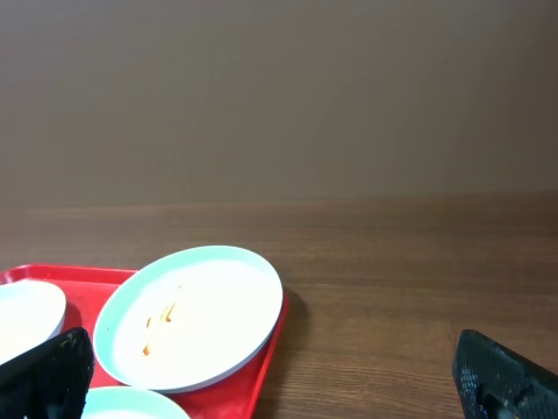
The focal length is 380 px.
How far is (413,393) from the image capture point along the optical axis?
28.6 centimetres

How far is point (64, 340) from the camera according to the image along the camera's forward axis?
0.273 feet

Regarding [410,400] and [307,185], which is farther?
[307,185]

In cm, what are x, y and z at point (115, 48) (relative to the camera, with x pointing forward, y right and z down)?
(58.3, -25.6, -25.3)

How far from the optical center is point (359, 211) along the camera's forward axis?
573 mm

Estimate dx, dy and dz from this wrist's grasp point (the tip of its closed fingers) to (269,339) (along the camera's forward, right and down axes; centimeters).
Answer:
(24.6, -0.7, 8.3)

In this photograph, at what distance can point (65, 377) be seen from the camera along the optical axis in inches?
3.24

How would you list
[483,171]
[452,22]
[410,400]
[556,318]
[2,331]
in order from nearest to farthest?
[410,400] → [556,318] → [2,331] → [452,22] → [483,171]

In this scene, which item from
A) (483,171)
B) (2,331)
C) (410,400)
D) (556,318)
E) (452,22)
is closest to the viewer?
(410,400)

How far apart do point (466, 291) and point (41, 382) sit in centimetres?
39.2

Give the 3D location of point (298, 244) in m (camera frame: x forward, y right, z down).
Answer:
(0.503, 0.025, 0.047)

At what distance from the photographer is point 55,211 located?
0.72 meters

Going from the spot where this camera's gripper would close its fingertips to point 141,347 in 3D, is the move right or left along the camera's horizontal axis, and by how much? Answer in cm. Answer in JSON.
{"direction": "left", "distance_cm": 12.6}

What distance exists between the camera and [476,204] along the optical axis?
55.1cm

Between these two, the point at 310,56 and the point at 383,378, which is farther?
the point at 310,56

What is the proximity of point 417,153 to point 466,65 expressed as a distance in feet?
0.44

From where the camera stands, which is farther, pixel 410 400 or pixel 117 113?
pixel 117 113

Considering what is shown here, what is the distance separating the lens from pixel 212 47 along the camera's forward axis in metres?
0.56

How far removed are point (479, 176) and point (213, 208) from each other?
0.43 m

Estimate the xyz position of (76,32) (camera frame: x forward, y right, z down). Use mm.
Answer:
(582, -319, -279)

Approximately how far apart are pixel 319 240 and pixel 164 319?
22.7 centimetres

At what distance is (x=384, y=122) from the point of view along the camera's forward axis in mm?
567

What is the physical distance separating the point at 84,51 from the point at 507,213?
2.230 feet

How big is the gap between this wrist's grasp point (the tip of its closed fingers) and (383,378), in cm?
24.3

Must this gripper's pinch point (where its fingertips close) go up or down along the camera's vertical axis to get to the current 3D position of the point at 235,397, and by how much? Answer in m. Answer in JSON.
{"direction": "down", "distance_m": 0.114}

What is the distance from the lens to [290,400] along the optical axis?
0.29 metres

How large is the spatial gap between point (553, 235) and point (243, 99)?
1.499 ft
